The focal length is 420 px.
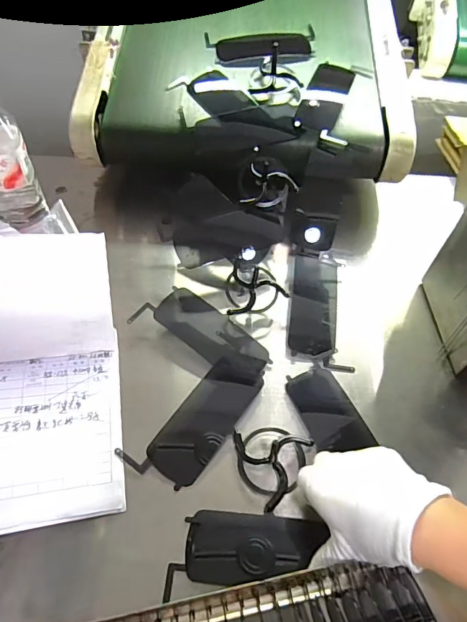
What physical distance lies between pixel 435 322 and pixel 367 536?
33.3cm

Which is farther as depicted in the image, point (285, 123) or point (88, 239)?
point (285, 123)

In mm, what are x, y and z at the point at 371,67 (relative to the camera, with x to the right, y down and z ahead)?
(215, -381, 660)

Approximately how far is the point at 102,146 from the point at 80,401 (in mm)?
372

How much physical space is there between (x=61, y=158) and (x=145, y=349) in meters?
0.373

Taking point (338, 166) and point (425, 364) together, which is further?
point (338, 166)

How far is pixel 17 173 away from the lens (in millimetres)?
506

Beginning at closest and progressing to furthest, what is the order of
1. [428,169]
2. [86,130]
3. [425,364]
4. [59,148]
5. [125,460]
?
[125,460] → [425,364] → [86,130] → [59,148] → [428,169]

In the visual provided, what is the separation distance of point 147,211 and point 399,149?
38.0 centimetres

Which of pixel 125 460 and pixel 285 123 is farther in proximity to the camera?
pixel 285 123

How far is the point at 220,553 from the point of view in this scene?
0.565 meters

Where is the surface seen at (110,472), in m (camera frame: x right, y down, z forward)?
(-0.123, 0.161, 0.421)

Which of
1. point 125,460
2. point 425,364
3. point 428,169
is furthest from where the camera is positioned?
point 428,169

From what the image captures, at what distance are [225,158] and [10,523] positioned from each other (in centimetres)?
49.4

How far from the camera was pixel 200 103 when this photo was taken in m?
0.621

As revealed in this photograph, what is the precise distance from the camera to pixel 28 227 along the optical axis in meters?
0.545

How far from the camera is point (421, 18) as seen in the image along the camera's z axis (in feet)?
2.957

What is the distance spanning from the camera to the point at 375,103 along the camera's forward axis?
0.628 metres

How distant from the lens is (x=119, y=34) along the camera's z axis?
2.205 feet

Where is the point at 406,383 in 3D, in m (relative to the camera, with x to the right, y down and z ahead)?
(0.204, 0.086, 0.500)

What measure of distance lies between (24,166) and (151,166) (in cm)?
17.5

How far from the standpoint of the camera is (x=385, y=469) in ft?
1.087

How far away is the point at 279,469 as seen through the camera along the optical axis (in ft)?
1.393
